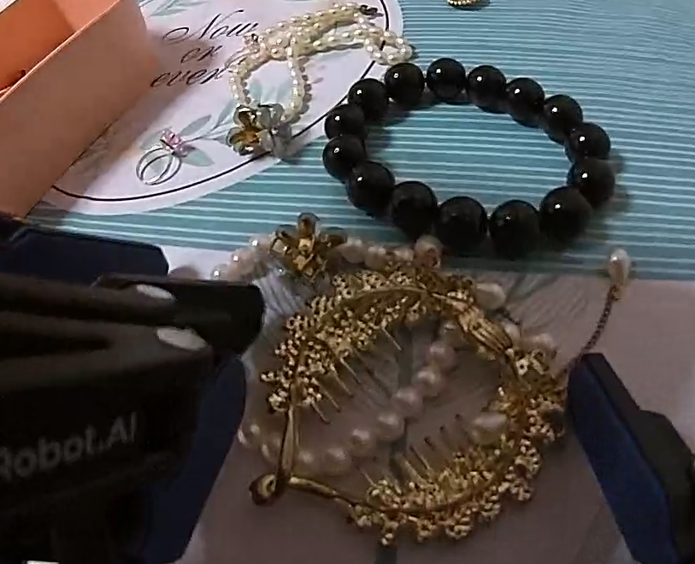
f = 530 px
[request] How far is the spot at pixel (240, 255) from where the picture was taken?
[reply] 6.0 in or so.
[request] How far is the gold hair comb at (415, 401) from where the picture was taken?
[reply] 5.0 in or so.
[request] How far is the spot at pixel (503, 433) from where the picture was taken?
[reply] 4.5 in or so.
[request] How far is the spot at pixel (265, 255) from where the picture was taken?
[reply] 6.0 in or so.
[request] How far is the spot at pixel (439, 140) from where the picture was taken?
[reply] 6.8 in or so.
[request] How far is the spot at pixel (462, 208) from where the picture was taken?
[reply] 5.5 in or so.
